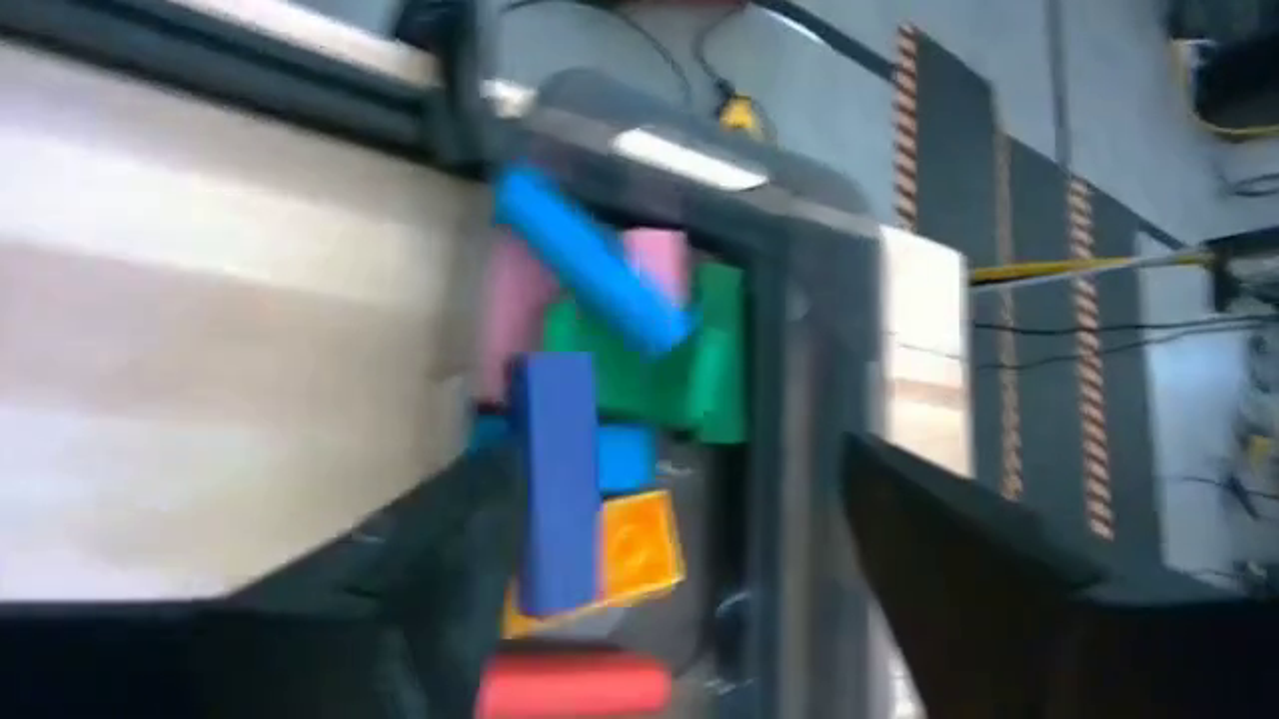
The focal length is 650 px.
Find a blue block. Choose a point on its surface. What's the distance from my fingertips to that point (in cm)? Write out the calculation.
Where the fingertips would meet: at (700, 465), depth ≈ 10.9 cm
Blue block: at (552, 388), depth ≈ 19.0 cm
Ahead = object depth - fingertip depth = 19.0 - 10.9 = 8.1 cm
Right of the fingertips ≈ -3.5 cm
Down from the fingertips ≈ -0.9 cm
Distance = √(ahead² + right² + down²) = √(8.1² + (-3.5)² + (-0.9)²) = 8.9 cm
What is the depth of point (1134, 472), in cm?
232.0
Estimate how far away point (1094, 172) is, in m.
2.422
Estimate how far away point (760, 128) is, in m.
1.509
